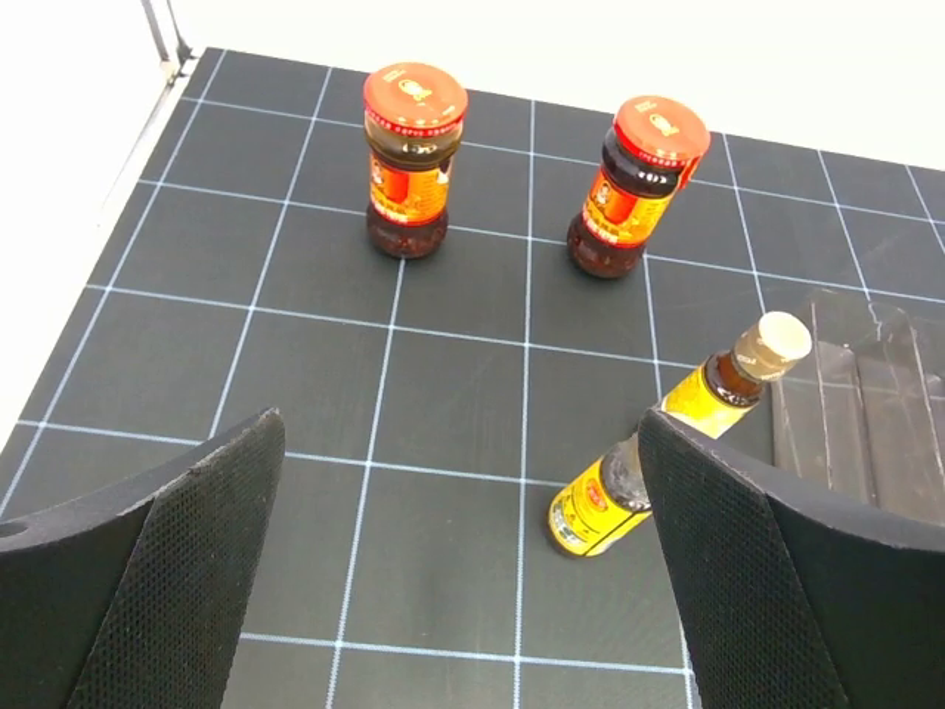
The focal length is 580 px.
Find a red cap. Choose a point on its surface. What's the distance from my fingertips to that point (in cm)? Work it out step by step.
Where the fingertips would meet: at (460, 428), depth ≈ 14.9 cm
Red cap: at (415, 99), depth ≈ 36.4 cm
Ahead = object depth - fingertip depth = 36.4 - 14.9 = 21.5 cm
Right of the fingertips ≈ -3.3 cm
Down from the fingertips ≈ -18.1 cm
Distance = sqrt(ahead^2 + right^2 + down^2) = sqrt(21.5^2 + (-3.3)^2 + (-18.1)^2) = 28.3 cm
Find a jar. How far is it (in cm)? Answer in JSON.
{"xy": [654, 141], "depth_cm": 37.6}
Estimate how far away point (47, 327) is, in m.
0.397
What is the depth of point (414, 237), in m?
0.443
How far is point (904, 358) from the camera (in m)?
0.493
